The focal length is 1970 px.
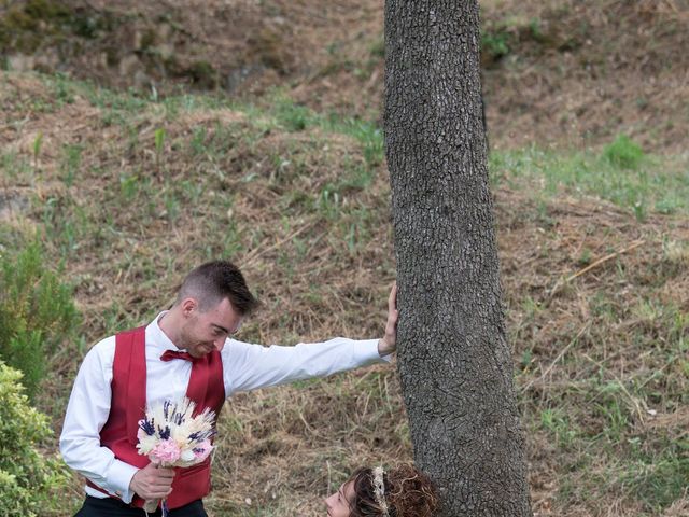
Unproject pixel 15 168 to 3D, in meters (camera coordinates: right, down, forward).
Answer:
(-2.81, -0.77, 16.86)

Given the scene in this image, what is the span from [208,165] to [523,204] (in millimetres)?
3031

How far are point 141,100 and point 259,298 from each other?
6164mm

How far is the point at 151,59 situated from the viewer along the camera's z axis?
2237 cm

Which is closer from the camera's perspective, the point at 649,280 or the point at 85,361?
the point at 85,361

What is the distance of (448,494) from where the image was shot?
26.5ft

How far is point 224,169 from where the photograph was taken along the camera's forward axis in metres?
16.4

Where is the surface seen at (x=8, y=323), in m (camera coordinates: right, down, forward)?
(-1.95, 0.38, 11.46)

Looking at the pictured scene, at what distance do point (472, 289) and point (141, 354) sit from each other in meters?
1.36

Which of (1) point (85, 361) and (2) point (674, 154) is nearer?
(1) point (85, 361)

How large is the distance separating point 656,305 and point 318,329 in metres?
2.35

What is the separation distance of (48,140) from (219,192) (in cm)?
247

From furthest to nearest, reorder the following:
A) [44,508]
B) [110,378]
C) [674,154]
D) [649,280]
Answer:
[674,154] > [649,280] > [44,508] > [110,378]

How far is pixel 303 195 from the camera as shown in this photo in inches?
614

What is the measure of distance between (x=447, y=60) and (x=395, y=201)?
0.68m

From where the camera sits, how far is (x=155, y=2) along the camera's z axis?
77.7 ft

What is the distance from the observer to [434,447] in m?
8.10

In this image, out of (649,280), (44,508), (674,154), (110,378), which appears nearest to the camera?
(110,378)

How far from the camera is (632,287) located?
505 inches

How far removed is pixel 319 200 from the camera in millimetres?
15375

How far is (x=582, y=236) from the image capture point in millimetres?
13750

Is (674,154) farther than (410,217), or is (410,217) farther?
(674,154)

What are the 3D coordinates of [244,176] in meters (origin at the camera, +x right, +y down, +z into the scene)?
(-0.82, -0.68, 16.19)
